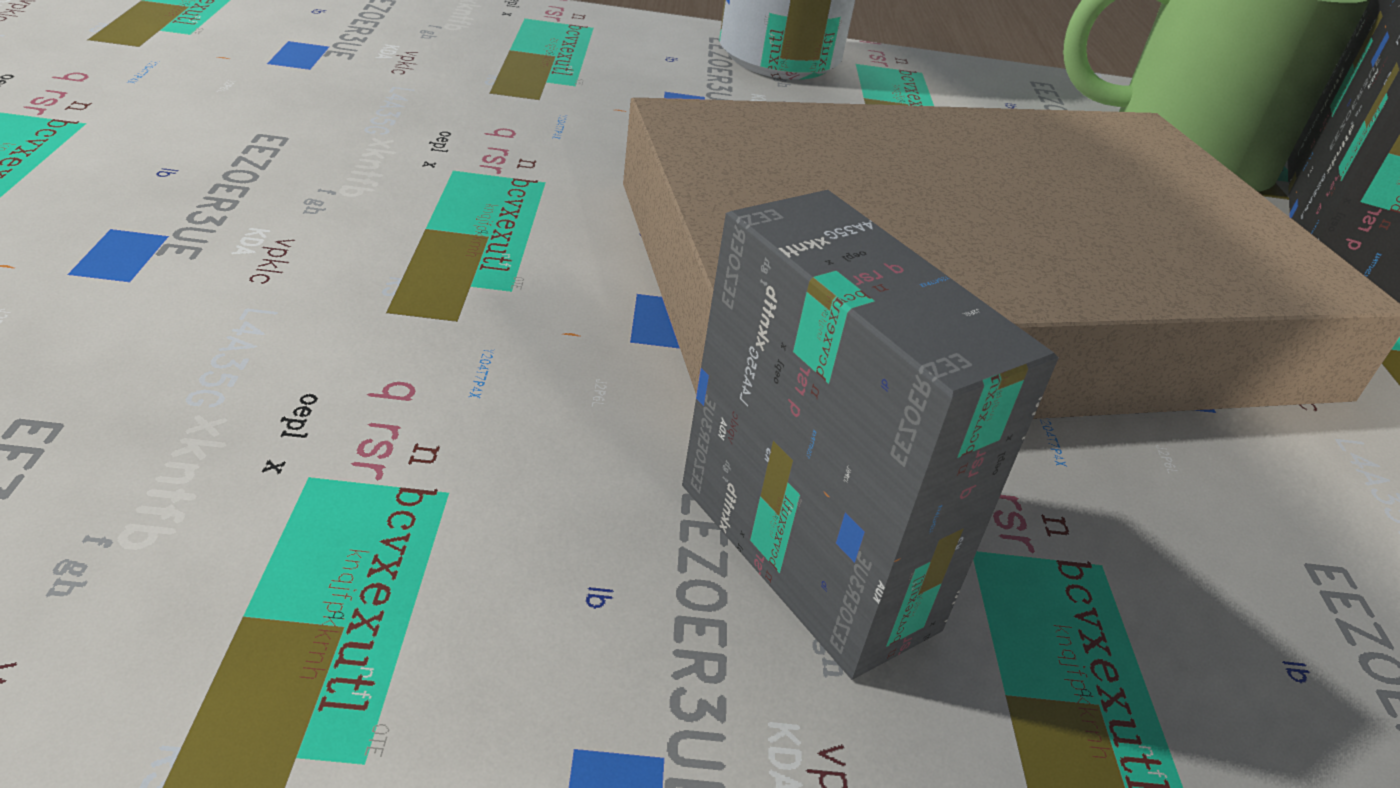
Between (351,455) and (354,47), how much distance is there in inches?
10.68

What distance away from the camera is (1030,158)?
1.243ft

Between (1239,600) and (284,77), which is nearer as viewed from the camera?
(1239,600)

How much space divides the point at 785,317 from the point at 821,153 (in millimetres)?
160

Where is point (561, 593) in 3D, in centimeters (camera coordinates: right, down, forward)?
(-3.2, 4.6, 24.1)

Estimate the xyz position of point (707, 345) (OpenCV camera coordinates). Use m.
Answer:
(0.002, -0.011, 0.244)

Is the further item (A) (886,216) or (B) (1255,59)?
(B) (1255,59)

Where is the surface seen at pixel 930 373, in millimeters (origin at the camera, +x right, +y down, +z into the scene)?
(41, -4, 185)

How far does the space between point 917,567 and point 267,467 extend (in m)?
0.16

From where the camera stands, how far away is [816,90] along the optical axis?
1.633 feet

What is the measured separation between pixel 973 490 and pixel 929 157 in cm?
19.1

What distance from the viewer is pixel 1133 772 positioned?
223mm

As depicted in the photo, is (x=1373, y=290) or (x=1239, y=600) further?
(x=1373, y=290)

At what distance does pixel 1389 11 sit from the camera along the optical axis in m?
0.41

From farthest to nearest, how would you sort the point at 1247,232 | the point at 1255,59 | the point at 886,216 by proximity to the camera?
the point at 1255,59 → the point at 1247,232 → the point at 886,216

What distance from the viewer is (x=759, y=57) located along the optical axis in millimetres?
494

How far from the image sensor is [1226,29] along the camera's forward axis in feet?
1.41

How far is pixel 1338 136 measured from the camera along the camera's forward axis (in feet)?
1.38

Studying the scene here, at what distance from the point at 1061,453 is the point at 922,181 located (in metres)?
0.10

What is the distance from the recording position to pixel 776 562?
244 millimetres

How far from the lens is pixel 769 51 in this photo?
491 mm

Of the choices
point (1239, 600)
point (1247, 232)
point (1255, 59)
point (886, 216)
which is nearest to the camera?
point (1239, 600)

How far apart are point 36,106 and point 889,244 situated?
340 mm
